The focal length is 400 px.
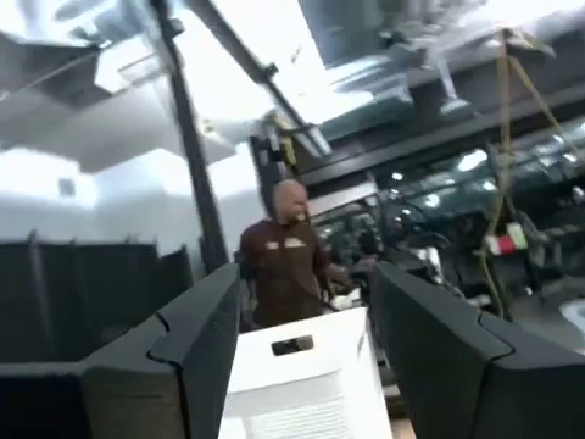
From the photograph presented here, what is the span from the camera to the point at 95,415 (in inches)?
1.34

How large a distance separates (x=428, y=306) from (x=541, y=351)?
0.021 metres

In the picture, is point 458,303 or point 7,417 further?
point 458,303

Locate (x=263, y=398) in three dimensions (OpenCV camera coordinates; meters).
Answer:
(-0.027, 0.168, 0.371)

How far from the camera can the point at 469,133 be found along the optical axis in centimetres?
497.7

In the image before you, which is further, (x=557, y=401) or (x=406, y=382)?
(x=406, y=382)

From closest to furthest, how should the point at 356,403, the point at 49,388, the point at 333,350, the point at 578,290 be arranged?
the point at 49,388
the point at 356,403
the point at 333,350
the point at 578,290

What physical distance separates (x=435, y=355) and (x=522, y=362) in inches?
0.75

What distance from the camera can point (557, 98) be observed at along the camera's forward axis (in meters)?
4.771

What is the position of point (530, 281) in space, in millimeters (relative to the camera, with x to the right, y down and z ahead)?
(2658, 687, 4491)

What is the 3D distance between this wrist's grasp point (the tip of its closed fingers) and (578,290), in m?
5.510

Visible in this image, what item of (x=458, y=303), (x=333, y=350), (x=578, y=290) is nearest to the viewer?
(x=458, y=303)

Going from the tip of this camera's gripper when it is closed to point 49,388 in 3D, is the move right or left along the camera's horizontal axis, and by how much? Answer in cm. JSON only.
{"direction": "left", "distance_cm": 2.7}

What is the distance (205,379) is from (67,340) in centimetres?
290.0

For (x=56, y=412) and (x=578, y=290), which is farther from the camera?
(x=578, y=290)

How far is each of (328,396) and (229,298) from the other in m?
0.311

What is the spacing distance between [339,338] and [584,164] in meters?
5.162

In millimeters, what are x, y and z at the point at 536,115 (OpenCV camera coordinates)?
(2939, -1254, 4834)

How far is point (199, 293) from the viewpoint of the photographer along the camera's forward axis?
8.4 centimetres

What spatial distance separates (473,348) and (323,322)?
66.4cm

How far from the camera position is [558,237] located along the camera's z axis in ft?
14.827

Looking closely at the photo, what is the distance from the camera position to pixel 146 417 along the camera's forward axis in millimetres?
45

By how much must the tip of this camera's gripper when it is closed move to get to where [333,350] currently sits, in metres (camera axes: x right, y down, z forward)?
(0.064, 0.210, 0.583)

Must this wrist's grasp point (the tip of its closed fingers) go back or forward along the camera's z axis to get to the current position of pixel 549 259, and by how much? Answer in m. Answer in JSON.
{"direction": "forward", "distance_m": 4.500}

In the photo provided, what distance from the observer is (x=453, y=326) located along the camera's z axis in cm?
7.2

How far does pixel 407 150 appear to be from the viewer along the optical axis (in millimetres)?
5110

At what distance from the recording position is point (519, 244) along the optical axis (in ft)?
14.260
